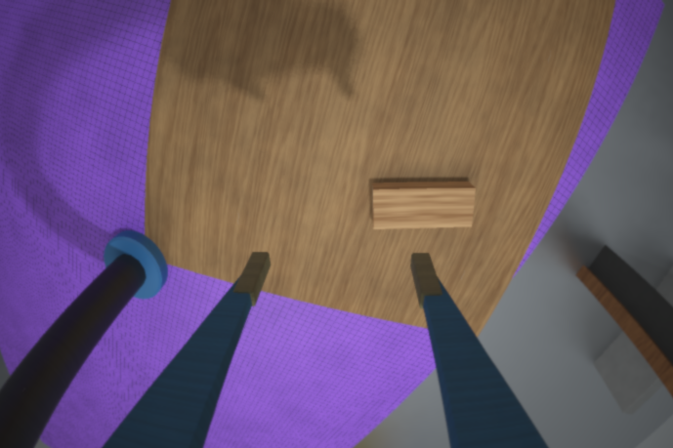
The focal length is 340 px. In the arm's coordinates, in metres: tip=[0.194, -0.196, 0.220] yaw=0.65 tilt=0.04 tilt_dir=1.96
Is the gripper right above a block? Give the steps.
Block: at (422, 204)
Going straight down, the gripper lands at: (347, 156)
Gap right in the image: about 0.071 m
Gap up in the image: about -0.041 m
Image right, in the arm's axes = (cos(yaw), sin(yaw)) = (cos(0.65), sin(0.65)) = (0.796, 0.605)
Image up, in the arm's axes = (-sin(yaw), cos(yaw)) = (-0.605, 0.796)
Move = gap right * image right + gap up * image up = 0.071 * (0.796, 0.605) + (-0.041) * (-0.605, 0.796) = (0.081, 0.010) m
Target = tip + move = (0.194, -0.196) + (0.081, 0.010) = (0.275, -0.186) m
Length of the move = sqrt(0.081^2 + 0.010^2) = 0.082 m
Lined up (within 0.02 m)? 0.082 >= 0.02, so no
